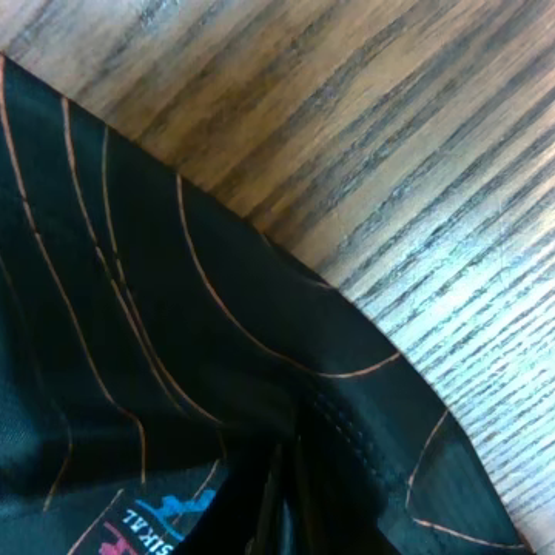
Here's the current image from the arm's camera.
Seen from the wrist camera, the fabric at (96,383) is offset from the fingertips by 3.2 cm to the left.
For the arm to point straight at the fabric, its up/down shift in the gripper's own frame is 2.0 cm up.
